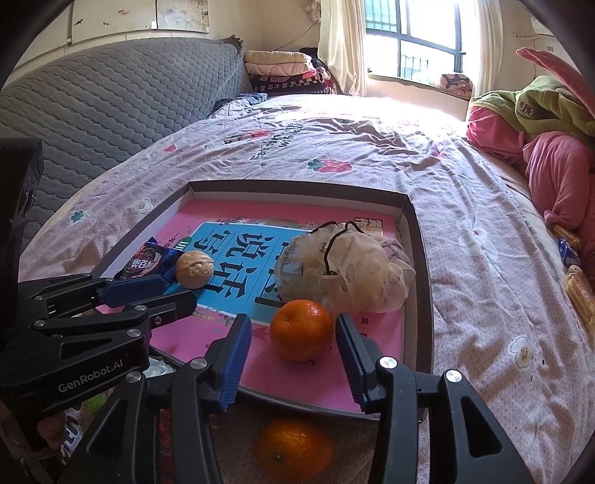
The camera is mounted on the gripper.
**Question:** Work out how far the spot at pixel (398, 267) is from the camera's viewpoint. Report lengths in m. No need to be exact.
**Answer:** approx. 0.14m

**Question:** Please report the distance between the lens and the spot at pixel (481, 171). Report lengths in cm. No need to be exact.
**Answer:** approx. 33cm

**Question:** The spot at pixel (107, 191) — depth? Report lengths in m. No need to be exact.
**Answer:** approx. 0.39m

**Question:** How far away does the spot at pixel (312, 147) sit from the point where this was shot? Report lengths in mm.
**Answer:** approx. 422mm

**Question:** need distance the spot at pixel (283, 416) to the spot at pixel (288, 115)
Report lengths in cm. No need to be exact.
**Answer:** approx. 78cm

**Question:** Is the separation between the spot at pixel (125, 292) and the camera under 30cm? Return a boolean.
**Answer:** true

